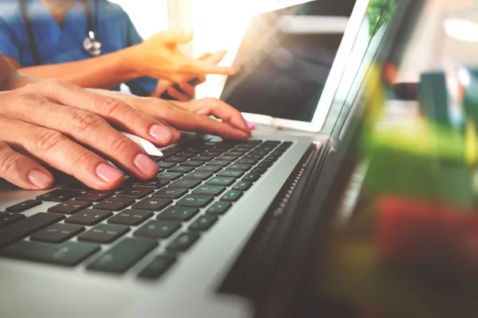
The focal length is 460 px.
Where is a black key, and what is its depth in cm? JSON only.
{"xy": [123, 255], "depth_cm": 13.1}
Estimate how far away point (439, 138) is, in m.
0.131
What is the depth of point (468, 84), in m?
0.134
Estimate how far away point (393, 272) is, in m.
0.118
